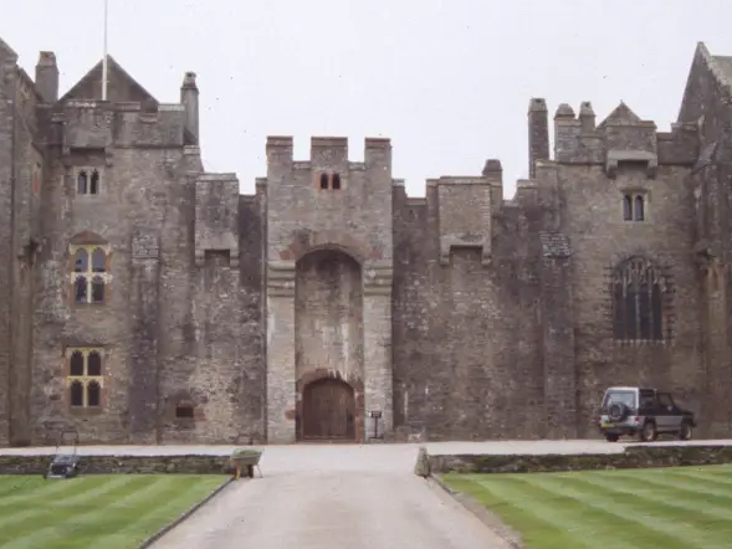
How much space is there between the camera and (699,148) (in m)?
43.3

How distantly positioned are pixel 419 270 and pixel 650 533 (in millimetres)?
27214

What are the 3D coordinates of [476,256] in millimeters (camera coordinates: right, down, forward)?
(4406, -711, 41617)

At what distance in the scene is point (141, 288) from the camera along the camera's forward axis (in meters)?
39.4

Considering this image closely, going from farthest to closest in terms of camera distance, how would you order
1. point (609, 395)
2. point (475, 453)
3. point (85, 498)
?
1. point (609, 395)
2. point (475, 453)
3. point (85, 498)

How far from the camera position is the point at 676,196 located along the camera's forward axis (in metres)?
43.2

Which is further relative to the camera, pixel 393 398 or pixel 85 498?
pixel 393 398

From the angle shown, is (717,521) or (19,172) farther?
(19,172)

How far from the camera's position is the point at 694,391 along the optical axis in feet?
138

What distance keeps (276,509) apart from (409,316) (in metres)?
22.2

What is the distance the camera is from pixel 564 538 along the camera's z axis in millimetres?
14688

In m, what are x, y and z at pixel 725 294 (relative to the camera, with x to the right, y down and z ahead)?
(13.89, 0.81, 40.72)

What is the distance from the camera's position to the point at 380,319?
132 feet

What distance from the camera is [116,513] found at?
1770 cm

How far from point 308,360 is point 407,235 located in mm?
6361

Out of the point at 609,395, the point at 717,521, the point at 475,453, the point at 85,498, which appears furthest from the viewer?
the point at 609,395

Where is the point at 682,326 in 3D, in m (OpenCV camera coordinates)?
(12.80, 2.10, 42.41)

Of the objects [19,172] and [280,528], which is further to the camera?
[19,172]

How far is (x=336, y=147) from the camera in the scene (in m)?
41.2

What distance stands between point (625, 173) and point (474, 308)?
862 centimetres

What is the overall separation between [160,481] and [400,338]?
18491mm

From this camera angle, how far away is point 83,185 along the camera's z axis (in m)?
40.6

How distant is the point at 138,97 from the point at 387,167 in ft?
48.5
